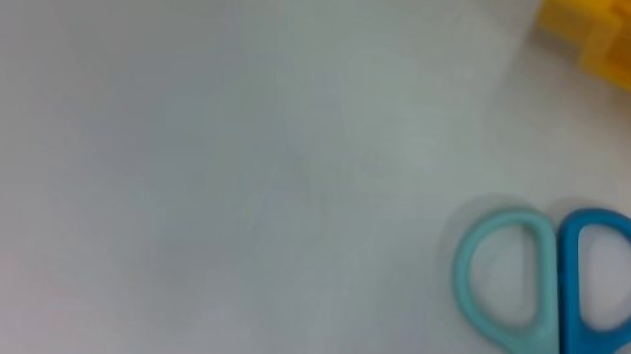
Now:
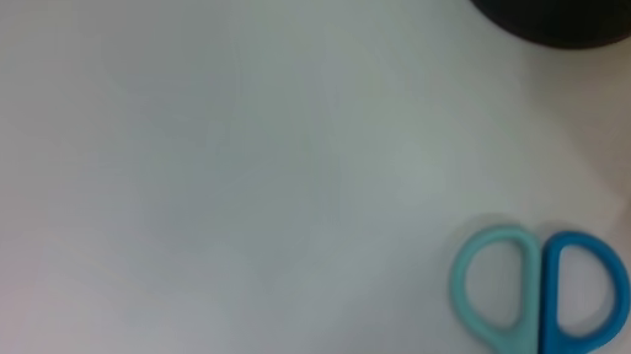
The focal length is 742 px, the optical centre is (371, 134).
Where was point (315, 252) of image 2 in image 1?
[177, 140]
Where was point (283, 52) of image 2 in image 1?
out of view
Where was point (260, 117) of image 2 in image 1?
out of view
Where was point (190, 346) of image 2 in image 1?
[49, 257]
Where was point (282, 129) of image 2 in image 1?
[126, 9]
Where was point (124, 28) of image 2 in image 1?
out of view
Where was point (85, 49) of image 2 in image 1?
out of view
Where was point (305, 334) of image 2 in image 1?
[175, 230]
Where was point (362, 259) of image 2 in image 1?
[230, 142]
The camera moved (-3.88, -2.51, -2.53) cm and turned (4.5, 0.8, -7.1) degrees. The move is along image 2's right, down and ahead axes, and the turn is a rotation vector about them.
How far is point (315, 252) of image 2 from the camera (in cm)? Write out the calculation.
Same point in image 1: (177, 140)
Lens distortion: small
Corrected for the turn = (177, 140) rotated by (-4.5, -0.8, 7.1) degrees = (163, 174)
Disparity in x = 163 - 315 = -152 px
Pixels from centre = 163 - 371 = -208 px
Depth = (focal length × move right - pixels from centre × move ahead) / disparity = (742 × (-3.88) - (-208) × (-2.53)) / (-152) = (-2878.96 - 526.24) / (-152) = -3405.2 / (-152) = 22.4 cm
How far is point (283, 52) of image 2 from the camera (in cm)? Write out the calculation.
Same point in image 1: out of view, so can't triangulate
Depth by eye ≈ 24.1 cm
